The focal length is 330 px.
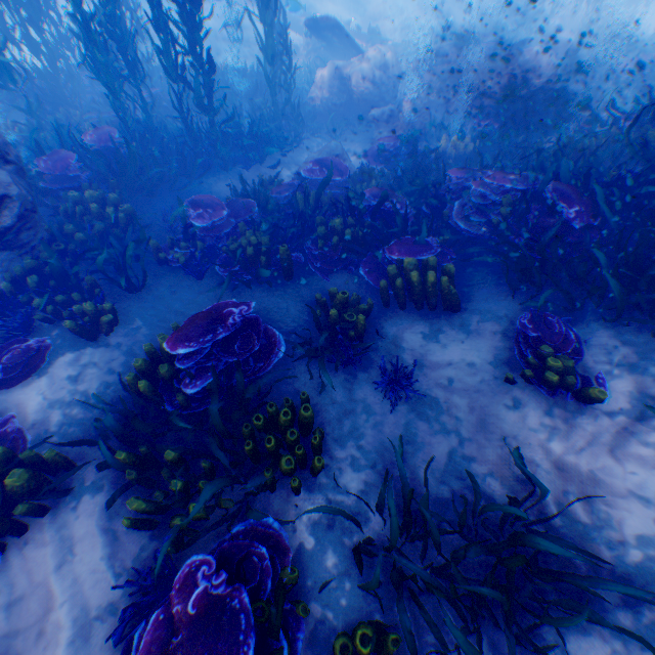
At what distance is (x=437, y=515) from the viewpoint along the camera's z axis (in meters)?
3.27

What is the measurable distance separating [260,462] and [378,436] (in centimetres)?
145

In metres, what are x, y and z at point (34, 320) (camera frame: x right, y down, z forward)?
(-4.75, -0.11, 5.30)

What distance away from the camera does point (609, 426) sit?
3557 mm

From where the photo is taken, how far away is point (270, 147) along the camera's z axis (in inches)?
385

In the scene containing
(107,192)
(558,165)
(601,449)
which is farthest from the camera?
(107,192)

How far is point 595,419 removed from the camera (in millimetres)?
3629

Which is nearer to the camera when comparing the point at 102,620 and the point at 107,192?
the point at 102,620

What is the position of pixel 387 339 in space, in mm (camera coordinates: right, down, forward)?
(915, 180, 5004)

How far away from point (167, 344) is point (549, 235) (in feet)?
16.8

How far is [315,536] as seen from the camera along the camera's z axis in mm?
3408

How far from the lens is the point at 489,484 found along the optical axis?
355 cm

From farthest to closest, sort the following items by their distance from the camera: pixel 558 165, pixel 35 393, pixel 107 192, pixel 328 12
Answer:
pixel 328 12 > pixel 107 192 > pixel 558 165 > pixel 35 393

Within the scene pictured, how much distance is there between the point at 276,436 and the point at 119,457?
5.24 ft

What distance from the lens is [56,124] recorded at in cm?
805

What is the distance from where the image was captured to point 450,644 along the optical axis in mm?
2873

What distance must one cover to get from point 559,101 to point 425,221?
28.8ft

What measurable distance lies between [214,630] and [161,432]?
208 centimetres

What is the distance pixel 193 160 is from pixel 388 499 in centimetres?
922

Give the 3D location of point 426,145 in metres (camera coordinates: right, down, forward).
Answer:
(3.36, -6.19, 11.16)

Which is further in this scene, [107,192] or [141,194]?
[141,194]

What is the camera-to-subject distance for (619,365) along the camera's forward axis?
3.82 meters

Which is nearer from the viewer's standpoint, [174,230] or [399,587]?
[399,587]
